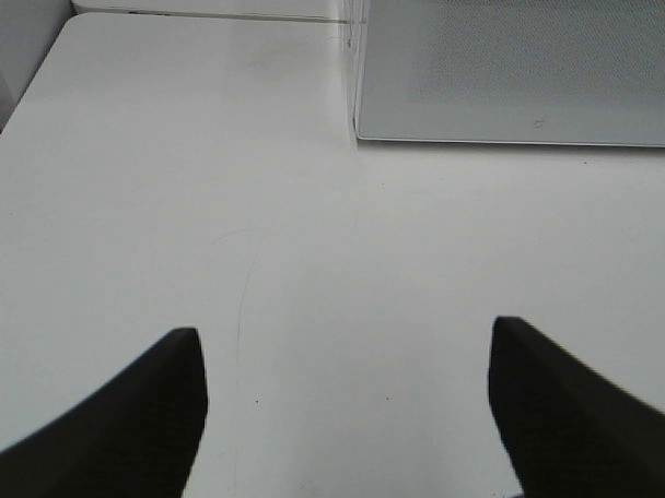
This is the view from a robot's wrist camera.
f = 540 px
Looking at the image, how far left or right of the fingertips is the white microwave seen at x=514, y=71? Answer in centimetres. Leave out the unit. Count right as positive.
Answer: 14.2
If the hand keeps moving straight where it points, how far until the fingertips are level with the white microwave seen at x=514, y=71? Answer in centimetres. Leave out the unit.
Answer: 36.2
